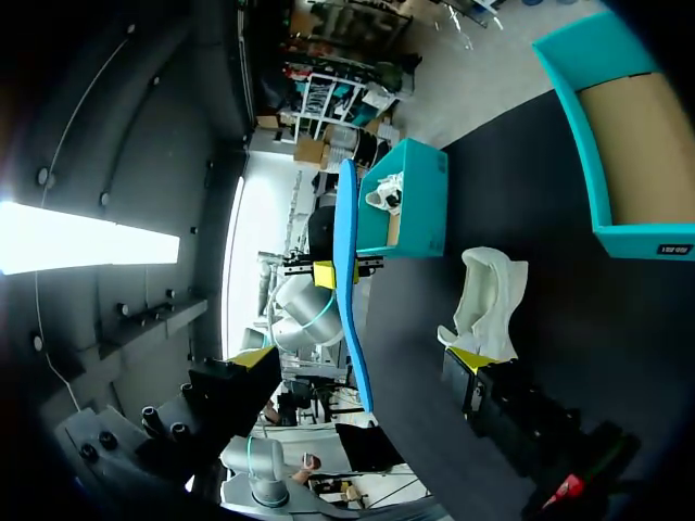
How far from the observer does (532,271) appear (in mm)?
311

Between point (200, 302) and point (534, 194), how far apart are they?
5.123m

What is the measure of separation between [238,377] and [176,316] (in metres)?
4.036

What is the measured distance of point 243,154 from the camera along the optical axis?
4.156 metres

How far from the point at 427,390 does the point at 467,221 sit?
0.445 metres

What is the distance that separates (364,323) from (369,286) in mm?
183

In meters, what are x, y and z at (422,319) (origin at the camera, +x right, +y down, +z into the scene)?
(0.169, 0.147, 0.615)

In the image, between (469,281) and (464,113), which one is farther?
(464,113)

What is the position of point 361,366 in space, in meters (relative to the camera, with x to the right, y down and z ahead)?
(-0.001, 0.091, 0.197)

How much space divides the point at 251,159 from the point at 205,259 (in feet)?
7.929

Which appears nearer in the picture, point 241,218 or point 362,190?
point 362,190

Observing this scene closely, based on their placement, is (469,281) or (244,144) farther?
(244,144)

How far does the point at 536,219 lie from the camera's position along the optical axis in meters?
0.305

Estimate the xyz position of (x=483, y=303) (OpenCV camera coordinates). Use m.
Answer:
(0.224, 0.067, 0.377)

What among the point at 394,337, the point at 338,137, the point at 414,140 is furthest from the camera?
the point at 338,137

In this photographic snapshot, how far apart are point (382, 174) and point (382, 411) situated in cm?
88.4

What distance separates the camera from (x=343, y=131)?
8.597 feet

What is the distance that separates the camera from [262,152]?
4242 millimetres

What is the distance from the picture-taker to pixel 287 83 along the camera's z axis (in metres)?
2.324

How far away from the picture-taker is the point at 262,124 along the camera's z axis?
12.648 feet

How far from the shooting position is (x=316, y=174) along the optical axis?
435.2 centimetres

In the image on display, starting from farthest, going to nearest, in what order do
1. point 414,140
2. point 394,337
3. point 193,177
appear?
point 193,177
point 394,337
point 414,140

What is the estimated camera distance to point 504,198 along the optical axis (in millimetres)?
379
